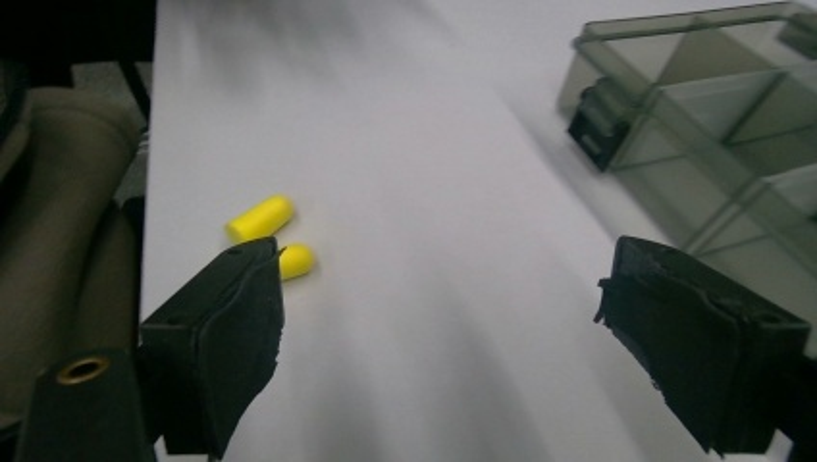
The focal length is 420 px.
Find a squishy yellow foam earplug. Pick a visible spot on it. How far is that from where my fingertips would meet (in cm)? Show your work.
Where the fingertips would meet: at (440, 255), depth ≈ 11.2 cm
Squishy yellow foam earplug: at (263, 220), depth ≈ 14.6 cm
Ahead = object depth − fingertip depth = 14.6 − 11.2 = 3.4 cm
Right of the fingertips ≈ -5.9 cm
Down from the fingertips ≈ -1.0 cm
Total distance = √(ahead² + right² + down²) = √(3.4² + (-5.9)² + (-1.0)²) = 6.9 cm
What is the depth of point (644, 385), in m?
0.127
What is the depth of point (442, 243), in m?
0.157
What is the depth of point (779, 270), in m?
0.124
